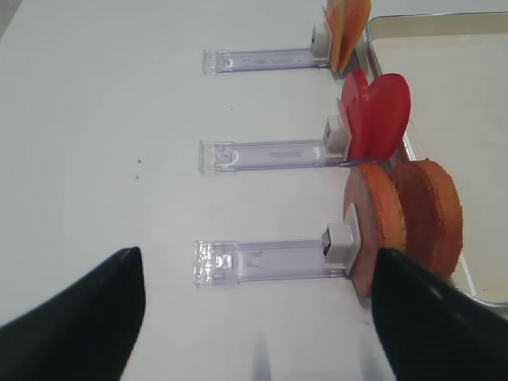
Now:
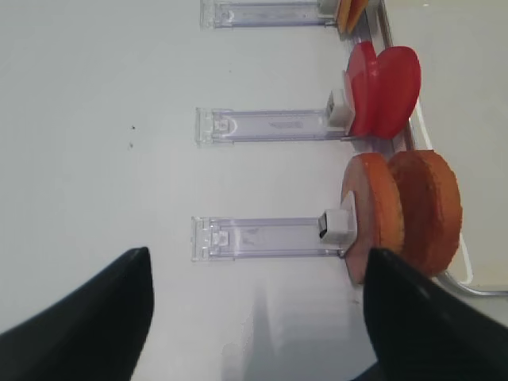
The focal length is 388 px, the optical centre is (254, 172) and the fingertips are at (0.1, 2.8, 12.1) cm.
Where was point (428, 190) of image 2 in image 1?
[426, 192]
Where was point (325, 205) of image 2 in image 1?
[327, 223]
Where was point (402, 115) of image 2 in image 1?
[395, 134]
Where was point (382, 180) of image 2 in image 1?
[381, 183]
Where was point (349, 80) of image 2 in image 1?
[344, 107]
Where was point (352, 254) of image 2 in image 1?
[358, 267]
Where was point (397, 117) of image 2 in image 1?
[391, 137]
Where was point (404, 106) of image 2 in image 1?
[397, 125]
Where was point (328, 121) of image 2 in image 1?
[326, 148]
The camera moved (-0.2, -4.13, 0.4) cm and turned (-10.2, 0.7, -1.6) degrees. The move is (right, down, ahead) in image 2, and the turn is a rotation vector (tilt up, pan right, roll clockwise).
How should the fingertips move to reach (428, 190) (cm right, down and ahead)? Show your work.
In image 1: (426, 192)
Lens distortion: small
With the camera's turn undone = (426, 192) rotated by (10.2, -0.7, 1.6) degrees = (422, 127)
Parallax in y = 127 − 190 = -63 px
Pixels from centre = 127 − 172 = -45 px
Depth = (focal length × move down − pixels from centre × move ahead) / parallax = (388 × (-4.13) − (-45) × 0.4) / (-63) = (-1602.44 − (-18)) / (-63) = -1584.44 / (-63) = 25.1 cm
Right of the camera ≈ 11.1 cm
Down from the camera ≈ 1.1 cm
From the fingertips = (right, down, depth) − fingertips = (11.1, 1.1, 25.1) − (0.1, 2.8, 12.1) = (11.0, -1.7, 13.0) cm
Would closing now pinch that exact spot? no
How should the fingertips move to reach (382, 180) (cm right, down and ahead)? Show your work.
In image 1: (381, 183)
Lens distortion: small
With the camera's turn undone = (381, 183) rotated by (10.2, -0.7, 1.6) degrees = (378, 117)
Parallax in y = 117 − 180 = -63 px
Pixels from centre = 117 − 172 = -55 px
Depth = (focal length × move down − pixels from centre × move ahead) / parallax = (388 × (-4.13) − (-55) × 0.4) / (-63) = (-1602.44 − (-22)) / (-63) = -1580.44 / (-63) = 25.1 cm
Right of the camera = (x − centre x) × depth / focal length = (382 − 254) × 25.1 / 388 = 8.3 cm
Down from the camera = (y − centre y) × depth / focal length = (180 − 172) × 25.1 / 388 = 0.5 cm
From the fingertips = (right, down, depth) − fingertips = (8.3, 0.5, 25.1) − (0.1, 2.8, 12.1) = (8.2, -2.3, 13.0) cm
Would closing now pinch that exact spot? no
